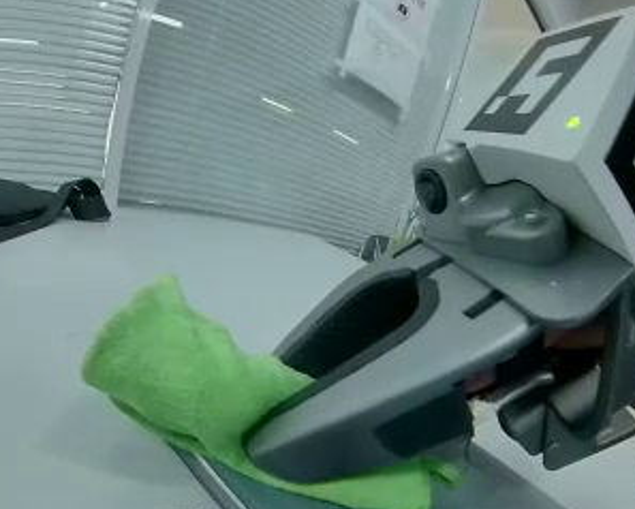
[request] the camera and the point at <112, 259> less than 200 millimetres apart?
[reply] No
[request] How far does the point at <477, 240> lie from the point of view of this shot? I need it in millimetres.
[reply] 128
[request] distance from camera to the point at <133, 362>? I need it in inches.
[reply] 3.9
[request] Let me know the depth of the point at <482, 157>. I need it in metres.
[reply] 0.136
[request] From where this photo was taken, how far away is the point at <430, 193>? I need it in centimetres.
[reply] 14.7
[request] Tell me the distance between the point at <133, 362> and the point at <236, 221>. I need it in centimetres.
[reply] 79.6
